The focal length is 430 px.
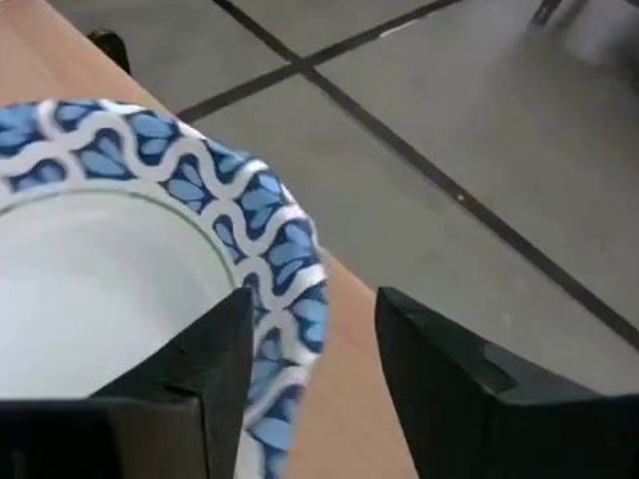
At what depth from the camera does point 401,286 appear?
1.353 metres

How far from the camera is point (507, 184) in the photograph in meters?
1.700

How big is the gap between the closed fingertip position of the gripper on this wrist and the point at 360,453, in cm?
7.5

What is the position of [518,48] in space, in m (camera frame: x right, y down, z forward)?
(1.007, -0.972, 2.274)

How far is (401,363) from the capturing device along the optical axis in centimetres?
9.1

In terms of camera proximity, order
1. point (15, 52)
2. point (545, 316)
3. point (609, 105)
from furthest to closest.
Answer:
point (609, 105) → point (545, 316) → point (15, 52)

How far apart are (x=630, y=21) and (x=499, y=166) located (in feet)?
5.587

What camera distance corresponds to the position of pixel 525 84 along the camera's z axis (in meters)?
2.100

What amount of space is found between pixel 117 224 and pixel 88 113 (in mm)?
45

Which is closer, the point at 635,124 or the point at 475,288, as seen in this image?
the point at 475,288

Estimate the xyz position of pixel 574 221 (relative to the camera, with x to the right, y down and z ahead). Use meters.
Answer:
(0.928, -0.065, 1.652)

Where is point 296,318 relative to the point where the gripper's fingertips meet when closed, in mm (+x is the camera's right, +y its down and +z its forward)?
(-9, 5, 22)

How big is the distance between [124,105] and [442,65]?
7.036ft

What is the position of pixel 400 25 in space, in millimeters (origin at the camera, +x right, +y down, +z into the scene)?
(399, -1072, 2201)

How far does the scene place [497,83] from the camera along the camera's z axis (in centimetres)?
206.7

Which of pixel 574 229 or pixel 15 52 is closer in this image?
pixel 15 52

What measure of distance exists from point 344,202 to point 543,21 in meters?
1.849

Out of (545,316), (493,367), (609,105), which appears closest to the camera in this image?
(493,367)

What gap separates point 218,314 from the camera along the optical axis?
8.6 cm

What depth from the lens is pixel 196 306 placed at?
0.169 m

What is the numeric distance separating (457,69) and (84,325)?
220.3 cm

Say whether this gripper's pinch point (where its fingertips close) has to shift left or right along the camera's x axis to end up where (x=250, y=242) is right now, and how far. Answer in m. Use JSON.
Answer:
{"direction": "left", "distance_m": 0.027}

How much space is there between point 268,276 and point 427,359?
8.0cm

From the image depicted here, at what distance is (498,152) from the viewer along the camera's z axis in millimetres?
1790

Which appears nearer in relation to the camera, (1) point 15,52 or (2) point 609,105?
(1) point 15,52

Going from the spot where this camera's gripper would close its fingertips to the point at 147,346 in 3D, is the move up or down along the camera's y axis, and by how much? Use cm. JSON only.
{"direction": "down", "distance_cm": 2.2}

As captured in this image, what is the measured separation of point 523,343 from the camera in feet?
4.358
